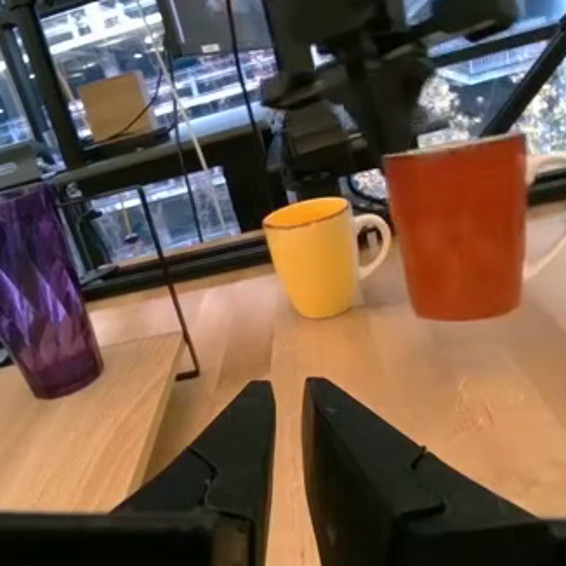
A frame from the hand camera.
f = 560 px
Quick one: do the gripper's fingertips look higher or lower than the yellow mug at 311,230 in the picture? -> lower
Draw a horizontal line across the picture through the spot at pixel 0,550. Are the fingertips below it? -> no
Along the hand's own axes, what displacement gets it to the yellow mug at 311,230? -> 2.2 inches right, 2.1 inches down and 16.0 inches forward
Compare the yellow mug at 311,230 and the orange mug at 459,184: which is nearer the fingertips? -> the orange mug
